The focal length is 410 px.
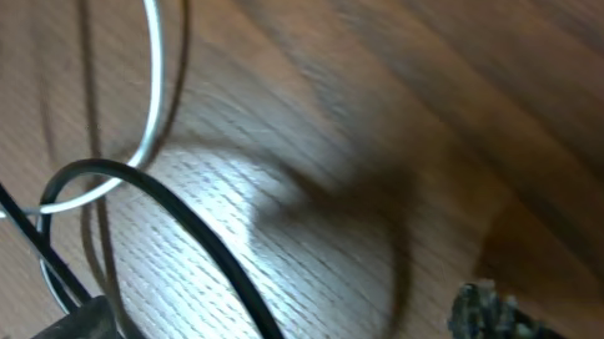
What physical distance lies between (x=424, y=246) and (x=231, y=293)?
6.2 centimetres

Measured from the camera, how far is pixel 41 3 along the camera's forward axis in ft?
0.44

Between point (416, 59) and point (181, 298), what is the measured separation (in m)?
0.11

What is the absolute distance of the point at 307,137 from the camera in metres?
0.12

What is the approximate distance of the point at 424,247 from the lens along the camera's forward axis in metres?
0.11

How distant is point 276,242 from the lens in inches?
4.87

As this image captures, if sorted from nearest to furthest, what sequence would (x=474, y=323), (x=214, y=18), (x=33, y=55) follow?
(x=474, y=323) → (x=214, y=18) → (x=33, y=55)

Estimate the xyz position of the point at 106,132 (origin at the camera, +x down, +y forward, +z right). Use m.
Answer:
(-0.013, 0.135, -0.067)

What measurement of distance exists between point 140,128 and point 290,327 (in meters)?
0.08

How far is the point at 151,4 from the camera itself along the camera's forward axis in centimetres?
12.2

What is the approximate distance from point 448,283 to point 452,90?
5.1cm

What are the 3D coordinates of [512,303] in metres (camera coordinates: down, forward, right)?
(0.035, 0.107, 0.055)

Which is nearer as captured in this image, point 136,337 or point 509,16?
point 509,16

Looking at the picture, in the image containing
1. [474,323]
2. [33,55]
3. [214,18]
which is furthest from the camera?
[33,55]

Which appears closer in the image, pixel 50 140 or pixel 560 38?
pixel 560 38

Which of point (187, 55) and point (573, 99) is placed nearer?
point (573, 99)

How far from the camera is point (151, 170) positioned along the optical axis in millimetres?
132

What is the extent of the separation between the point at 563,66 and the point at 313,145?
62 mm

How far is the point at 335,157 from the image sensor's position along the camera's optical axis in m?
0.12

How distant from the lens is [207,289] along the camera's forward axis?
133 mm

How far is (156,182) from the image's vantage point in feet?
0.43

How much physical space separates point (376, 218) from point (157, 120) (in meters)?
0.07

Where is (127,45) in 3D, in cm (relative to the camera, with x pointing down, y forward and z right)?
(-4.0, 12.8, -5.6)
